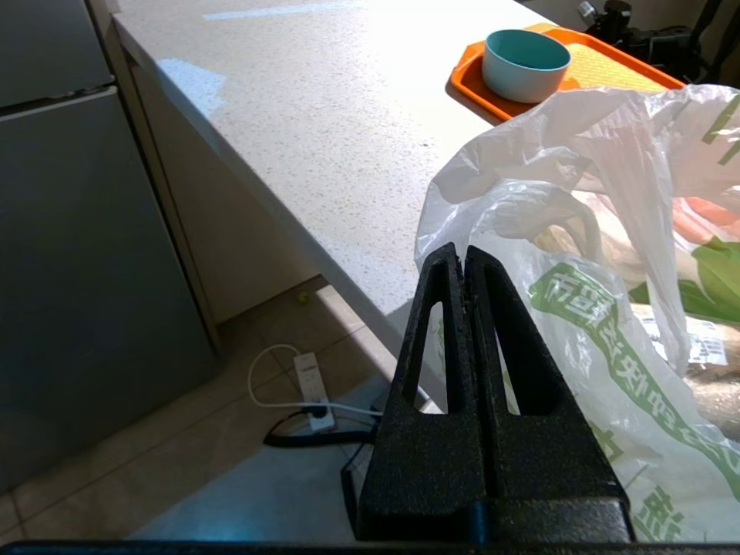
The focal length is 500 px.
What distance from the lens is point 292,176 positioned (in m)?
0.513

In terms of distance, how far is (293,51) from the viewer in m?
0.673

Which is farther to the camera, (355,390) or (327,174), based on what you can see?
(355,390)

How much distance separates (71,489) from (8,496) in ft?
0.377

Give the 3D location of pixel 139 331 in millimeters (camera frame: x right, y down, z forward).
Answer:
(-439, 105, 1008)

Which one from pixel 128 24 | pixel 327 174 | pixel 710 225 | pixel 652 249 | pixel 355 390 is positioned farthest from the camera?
pixel 355 390

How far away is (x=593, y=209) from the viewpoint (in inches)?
13.86

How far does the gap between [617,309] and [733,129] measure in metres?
0.194

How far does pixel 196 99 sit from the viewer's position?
0.594 m

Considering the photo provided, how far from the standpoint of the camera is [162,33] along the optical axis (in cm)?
68.5

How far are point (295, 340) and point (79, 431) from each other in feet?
1.657

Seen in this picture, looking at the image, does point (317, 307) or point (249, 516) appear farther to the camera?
point (317, 307)

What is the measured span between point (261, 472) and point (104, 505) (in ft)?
1.033

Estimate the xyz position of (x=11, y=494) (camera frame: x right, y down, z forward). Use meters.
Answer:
(-0.732, 0.447, 1.095)

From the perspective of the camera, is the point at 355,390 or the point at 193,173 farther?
the point at 355,390

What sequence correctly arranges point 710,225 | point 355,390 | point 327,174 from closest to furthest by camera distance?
1. point 710,225
2. point 327,174
3. point 355,390

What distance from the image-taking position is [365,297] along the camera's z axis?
0.420 metres

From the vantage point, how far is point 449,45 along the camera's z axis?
70.7 centimetres

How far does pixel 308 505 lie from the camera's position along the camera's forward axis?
108.3 cm

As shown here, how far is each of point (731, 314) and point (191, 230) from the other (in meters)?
0.905

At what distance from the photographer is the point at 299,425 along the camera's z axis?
1190 millimetres

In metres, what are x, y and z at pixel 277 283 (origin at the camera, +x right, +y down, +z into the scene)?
(-0.229, 0.015, 1.295)

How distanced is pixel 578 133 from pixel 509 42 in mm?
386
